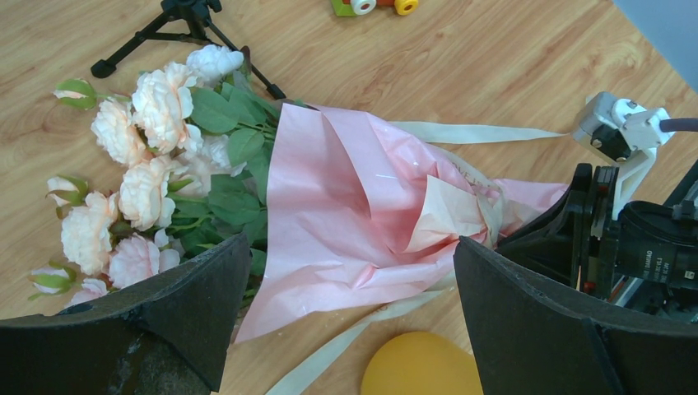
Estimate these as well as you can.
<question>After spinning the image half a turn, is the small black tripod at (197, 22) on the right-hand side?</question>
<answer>yes</answer>
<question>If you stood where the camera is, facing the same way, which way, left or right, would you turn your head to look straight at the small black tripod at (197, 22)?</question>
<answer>left</answer>
